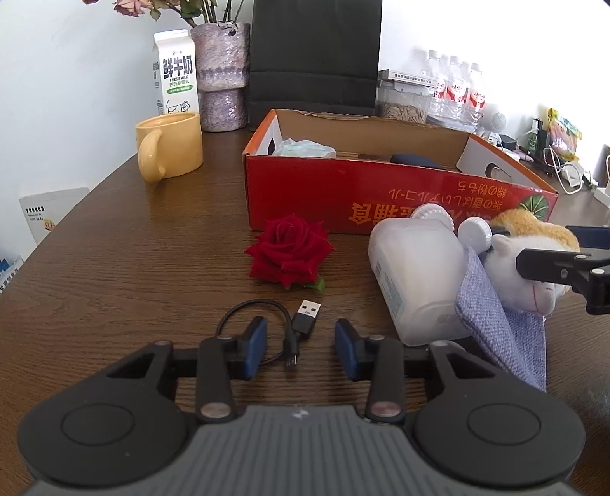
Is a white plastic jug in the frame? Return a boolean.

true

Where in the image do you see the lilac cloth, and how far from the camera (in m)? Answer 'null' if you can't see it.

(x=502, y=325), 0.116 metres

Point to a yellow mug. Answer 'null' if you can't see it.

(x=169, y=144)

